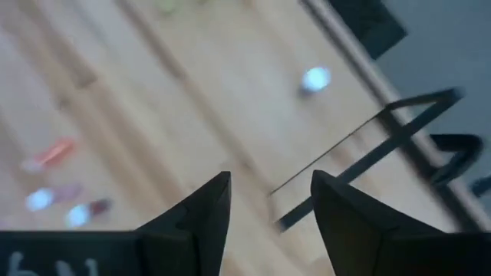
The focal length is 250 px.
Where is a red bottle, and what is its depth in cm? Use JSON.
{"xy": [55, 152], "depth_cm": 40.2}
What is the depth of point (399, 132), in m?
0.217
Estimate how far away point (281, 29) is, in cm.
35.1
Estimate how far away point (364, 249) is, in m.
0.066
